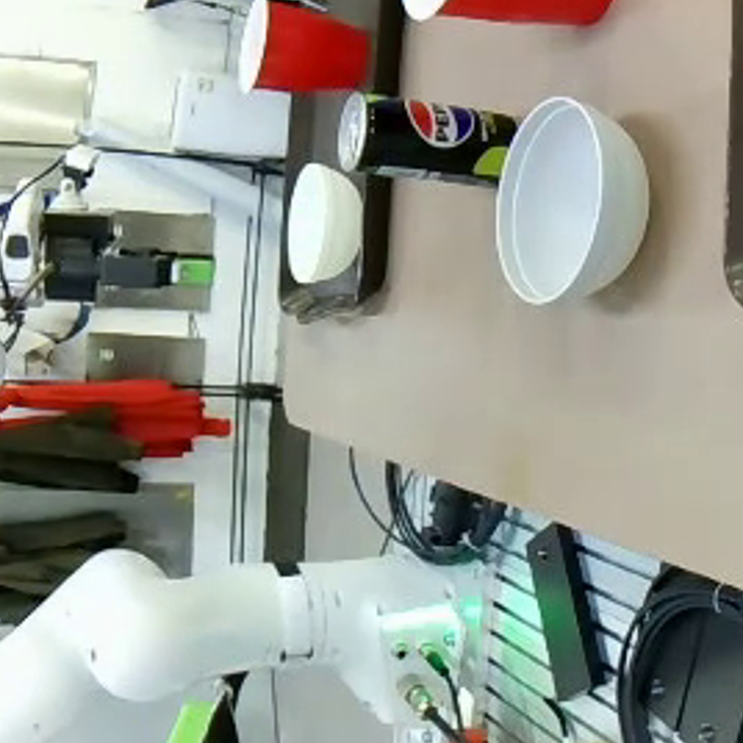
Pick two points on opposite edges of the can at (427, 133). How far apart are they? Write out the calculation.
Physical span ≈ 5.0 cm
Edge pixels: (421, 180), (431, 103)
Apparent span = √((431 − 421)² + (180 − 103)²) = 78 px
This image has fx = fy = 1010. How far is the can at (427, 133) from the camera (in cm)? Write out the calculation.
Depth = focal length × physical span ÷ apparent span = 1010 × 5.0 ÷ 78 = 64.7 cm
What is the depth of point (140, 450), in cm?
385.3
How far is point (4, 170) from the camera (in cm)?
350.5
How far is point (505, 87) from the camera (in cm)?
67.4
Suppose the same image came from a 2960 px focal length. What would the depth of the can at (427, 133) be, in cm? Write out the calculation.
Depth = focal length × physical span ÷ apparent span = 2960 × 5.0 ÷ 78 = 189.7 cm
